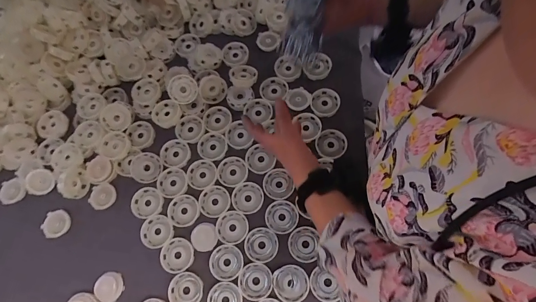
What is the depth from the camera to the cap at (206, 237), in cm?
60.1
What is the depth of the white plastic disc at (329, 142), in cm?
65.8
